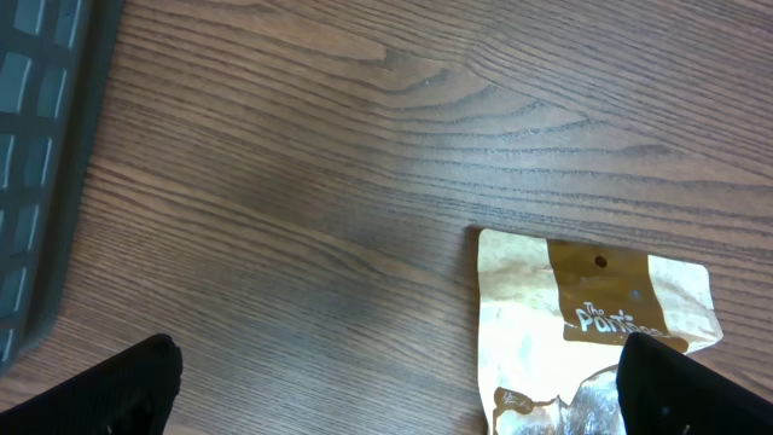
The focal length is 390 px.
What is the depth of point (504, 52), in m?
0.242
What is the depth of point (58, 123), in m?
0.206
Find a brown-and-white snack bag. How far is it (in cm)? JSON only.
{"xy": [573, 295], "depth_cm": 24.3}
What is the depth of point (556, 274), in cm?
24.7
